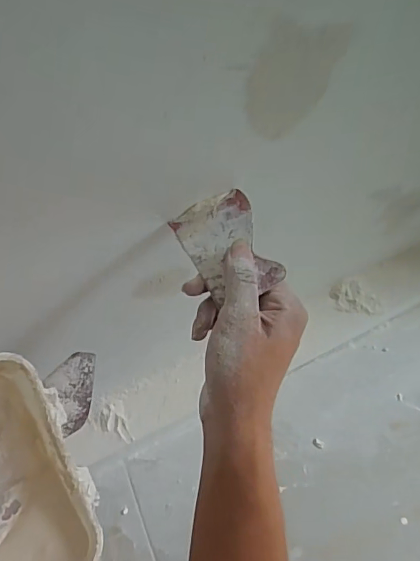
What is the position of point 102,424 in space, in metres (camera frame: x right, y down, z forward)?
(-0.159, 0.212, 0.658)

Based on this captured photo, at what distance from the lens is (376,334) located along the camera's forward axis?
800 mm

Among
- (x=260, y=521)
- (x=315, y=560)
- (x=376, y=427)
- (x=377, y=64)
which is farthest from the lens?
(x=377, y=64)

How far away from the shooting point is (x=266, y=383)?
29.5 centimetres

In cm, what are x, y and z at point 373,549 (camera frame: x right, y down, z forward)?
(23.1, 38.0, 63.2)

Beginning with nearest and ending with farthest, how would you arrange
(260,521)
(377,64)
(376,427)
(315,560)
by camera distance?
(260,521) → (315,560) → (376,427) → (377,64)

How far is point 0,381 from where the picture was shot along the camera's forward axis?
306 mm

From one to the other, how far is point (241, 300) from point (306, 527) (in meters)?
0.51

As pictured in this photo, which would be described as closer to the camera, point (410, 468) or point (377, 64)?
point (410, 468)

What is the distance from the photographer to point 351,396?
29.34 inches

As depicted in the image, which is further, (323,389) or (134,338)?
(323,389)

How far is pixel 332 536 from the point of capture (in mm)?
642

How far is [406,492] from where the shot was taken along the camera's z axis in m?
0.67

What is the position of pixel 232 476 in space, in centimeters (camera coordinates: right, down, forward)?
(1.5, 12.7, 28.9)

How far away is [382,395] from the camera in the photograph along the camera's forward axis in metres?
0.75

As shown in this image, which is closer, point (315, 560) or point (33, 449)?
point (33, 449)

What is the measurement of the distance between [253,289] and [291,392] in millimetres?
489

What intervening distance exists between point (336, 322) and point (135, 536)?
1.492 ft

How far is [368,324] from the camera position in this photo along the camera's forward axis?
31.75 inches

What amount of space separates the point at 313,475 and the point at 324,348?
8.07 inches

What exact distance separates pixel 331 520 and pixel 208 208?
0.52 meters

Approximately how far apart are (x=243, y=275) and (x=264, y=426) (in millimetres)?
102

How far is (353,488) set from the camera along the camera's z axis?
2.224 feet
